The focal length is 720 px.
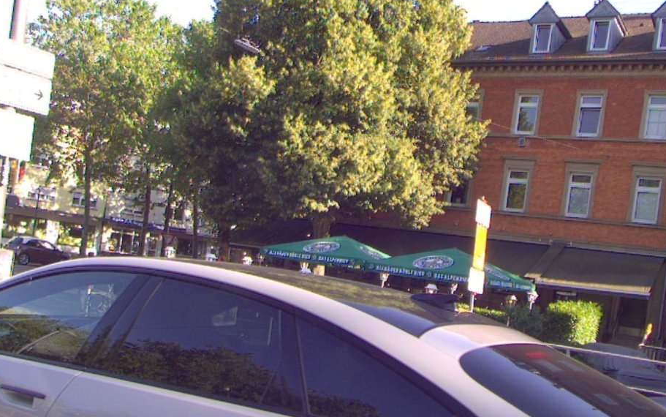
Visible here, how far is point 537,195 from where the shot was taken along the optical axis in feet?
106

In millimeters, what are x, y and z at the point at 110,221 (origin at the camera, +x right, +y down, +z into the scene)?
(-20647, 1224, 67734)

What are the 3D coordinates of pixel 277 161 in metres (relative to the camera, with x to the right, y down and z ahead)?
(-1.99, -1.59, 26.08)

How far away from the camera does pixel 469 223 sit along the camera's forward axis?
33884 mm

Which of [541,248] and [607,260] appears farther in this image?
[541,248]

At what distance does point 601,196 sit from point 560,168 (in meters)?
2.16

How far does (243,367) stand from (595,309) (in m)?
24.1

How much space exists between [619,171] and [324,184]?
1352cm

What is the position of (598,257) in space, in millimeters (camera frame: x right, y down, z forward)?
(11134, 1964, 29992)

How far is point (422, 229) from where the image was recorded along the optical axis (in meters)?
35.1

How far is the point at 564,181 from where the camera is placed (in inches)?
1257

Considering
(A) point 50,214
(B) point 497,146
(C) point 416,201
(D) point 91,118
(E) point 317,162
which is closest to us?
(E) point 317,162

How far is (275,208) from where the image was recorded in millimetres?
26746

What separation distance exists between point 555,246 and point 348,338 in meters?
30.5

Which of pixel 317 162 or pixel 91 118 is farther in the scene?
pixel 91 118

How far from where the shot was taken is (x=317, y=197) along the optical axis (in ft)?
85.5

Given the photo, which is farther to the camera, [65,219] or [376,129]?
[65,219]

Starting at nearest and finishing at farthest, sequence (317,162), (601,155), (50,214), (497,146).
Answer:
(317,162) < (601,155) < (497,146) < (50,214)

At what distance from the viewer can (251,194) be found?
28314mm

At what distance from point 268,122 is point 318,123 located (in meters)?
2.11

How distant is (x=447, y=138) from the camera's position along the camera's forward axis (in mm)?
30217

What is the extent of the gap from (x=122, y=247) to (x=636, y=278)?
175ft

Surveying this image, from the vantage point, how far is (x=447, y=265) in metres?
21.3
